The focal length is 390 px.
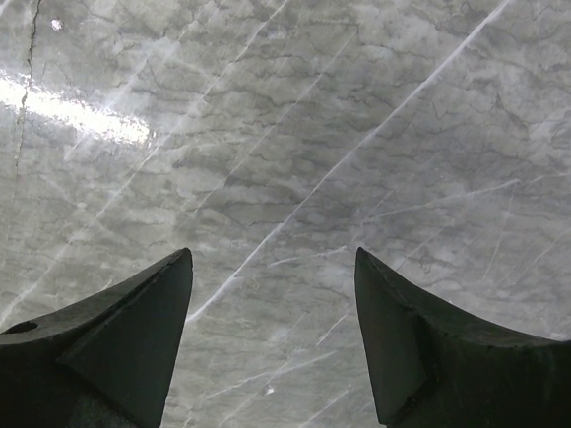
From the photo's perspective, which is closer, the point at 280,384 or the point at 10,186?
the point at 10,186

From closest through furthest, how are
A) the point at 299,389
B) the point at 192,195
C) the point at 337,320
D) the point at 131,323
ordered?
the point at 131,323
the point at 192,195
the point at 337,320
the point at 299,389

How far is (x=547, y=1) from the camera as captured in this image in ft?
0.596

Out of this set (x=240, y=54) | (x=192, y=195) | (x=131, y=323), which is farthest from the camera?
(x=192, y=195)

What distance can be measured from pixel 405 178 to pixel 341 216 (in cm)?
4.1

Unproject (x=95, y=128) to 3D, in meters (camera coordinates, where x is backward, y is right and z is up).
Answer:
(-0.183, -0.091, 0.041)

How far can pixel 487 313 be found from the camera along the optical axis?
261 mm

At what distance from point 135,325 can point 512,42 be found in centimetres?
20.8

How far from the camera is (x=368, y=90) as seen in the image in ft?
0.623

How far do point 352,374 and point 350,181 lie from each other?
14.5 cm

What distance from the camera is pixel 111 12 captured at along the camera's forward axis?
0.164m

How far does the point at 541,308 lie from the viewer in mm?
265

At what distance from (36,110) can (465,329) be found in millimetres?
194

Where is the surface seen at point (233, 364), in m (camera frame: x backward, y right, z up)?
(-0.254, -0.034, -0.099)

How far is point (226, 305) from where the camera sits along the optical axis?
23.4 cm

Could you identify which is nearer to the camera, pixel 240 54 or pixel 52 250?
pixel 240 54

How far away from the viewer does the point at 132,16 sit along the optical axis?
0.542ft

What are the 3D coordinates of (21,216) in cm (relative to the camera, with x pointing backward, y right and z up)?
(-19.7, -13.6, -0.2)

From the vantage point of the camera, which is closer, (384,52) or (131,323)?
(131,323)

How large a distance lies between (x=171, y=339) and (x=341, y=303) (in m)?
0.141

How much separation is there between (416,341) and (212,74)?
0.149 metres

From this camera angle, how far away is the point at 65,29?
0.165 metres

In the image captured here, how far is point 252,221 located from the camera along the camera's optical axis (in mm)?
213
